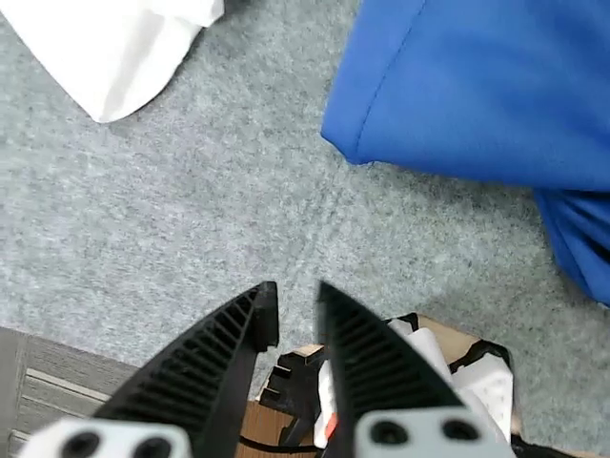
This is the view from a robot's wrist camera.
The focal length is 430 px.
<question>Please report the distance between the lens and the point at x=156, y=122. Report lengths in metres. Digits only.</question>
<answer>0.195</answer>
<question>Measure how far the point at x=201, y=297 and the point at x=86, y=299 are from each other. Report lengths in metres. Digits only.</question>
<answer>0.062</answer>
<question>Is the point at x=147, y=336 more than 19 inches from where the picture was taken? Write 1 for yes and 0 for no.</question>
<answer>0</answer>
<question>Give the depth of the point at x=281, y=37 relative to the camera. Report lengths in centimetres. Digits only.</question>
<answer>18.0</answer>
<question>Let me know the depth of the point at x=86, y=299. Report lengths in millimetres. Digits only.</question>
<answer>230</answer>
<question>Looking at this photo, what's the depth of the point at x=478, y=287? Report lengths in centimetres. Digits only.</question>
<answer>21.1</answer>
